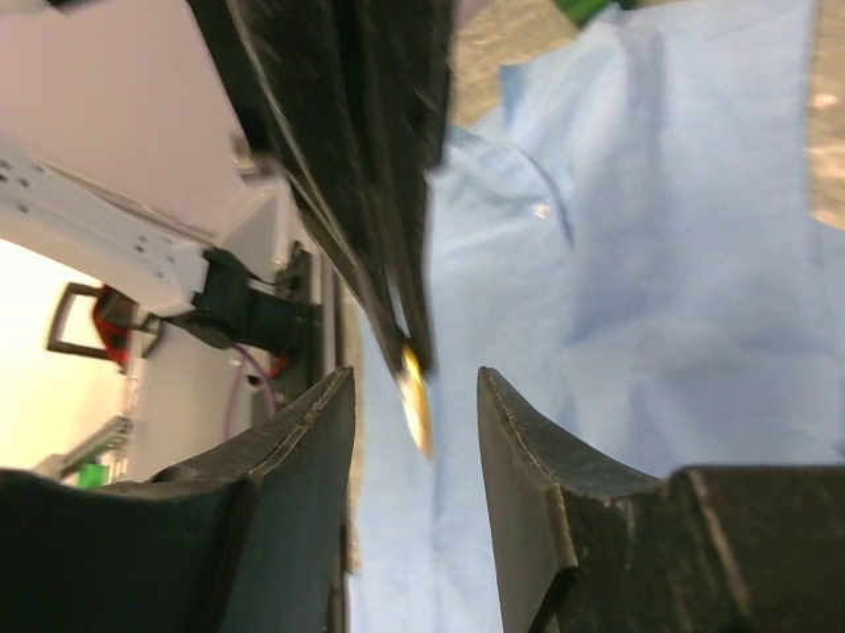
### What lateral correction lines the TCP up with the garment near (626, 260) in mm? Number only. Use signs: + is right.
127

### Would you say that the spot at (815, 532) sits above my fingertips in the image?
no

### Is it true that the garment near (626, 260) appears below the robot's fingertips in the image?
no

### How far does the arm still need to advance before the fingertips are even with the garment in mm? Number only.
154

